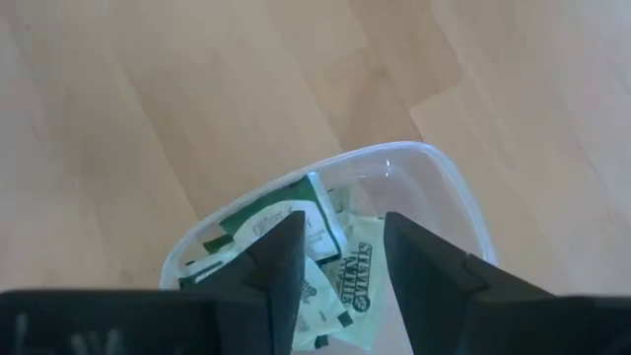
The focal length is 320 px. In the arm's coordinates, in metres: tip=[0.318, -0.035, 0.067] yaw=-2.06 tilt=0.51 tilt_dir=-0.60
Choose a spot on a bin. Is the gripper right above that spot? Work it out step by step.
Bin: at (449, 201)
Where the gripper would land: (333, 229)
Offset right in the picture ≈ 0.077 m
Offset up in the picture ≈ 0.016 m
Picture right, in the arm's axes = (cos(yaw), sin(yaw)) = (cos(-2.06), sin(-2.06)) = (-0.470, -0.883)
Picture up, in the arm's axes = (-sin(yaw), cos(yaw)) = (0.883, -0.470)
Move = offset right × picture right + offset up × picture up = 0.077 × (-0.470, -0.883) + 0.016 × (0.883, -0.470) = (-0.022, -0.076) m
Target = tip + move = (0.318, -0.035) + (-0.022, -0.076) = (0.296, -0.111) m
Distance to move = √((-0.022)² + (-0.076)²) = 0.079 m
Lined up (within 0.02 m)? 0.079 ≥ 0.02, so no
